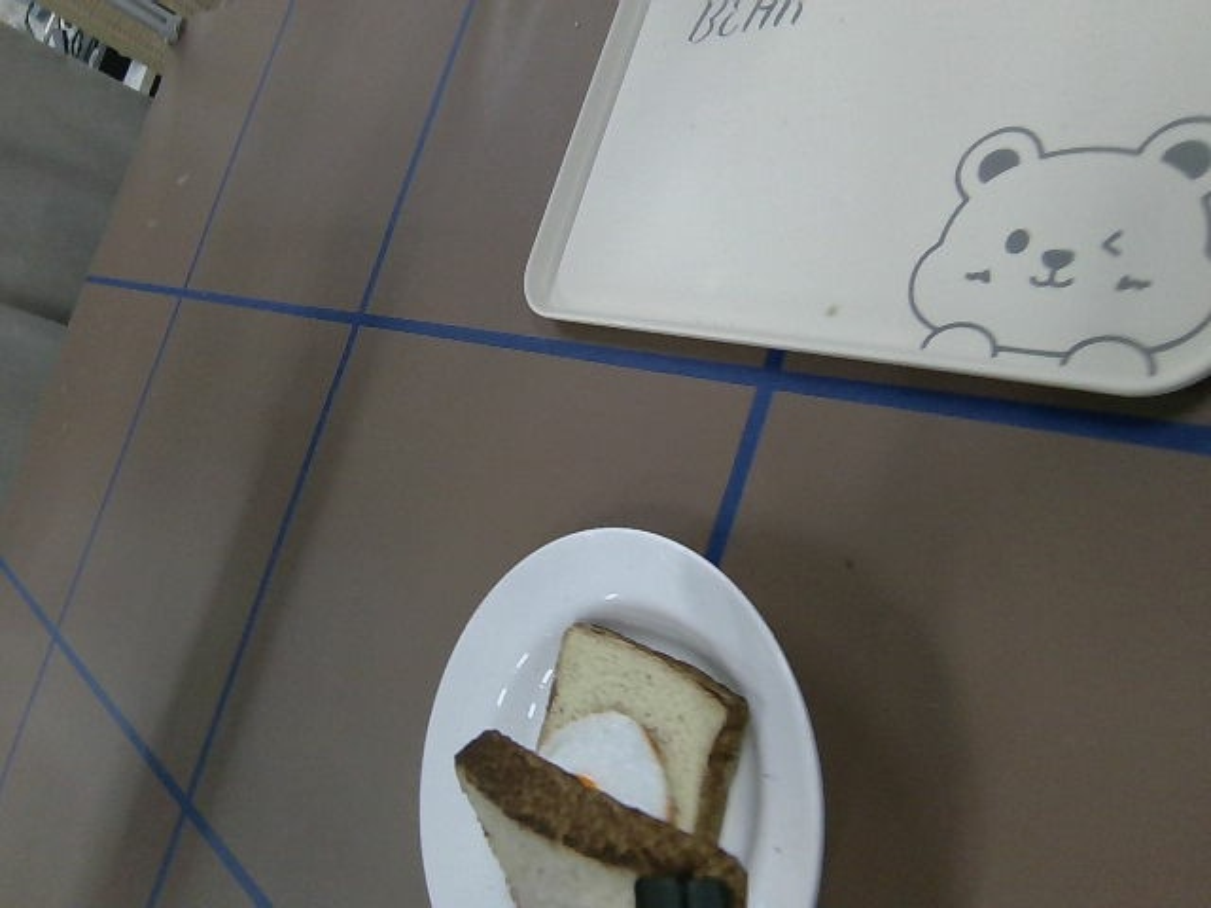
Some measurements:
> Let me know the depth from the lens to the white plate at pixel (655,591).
397 millimetres or so.
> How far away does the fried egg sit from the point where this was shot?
That's 386 millimetres.
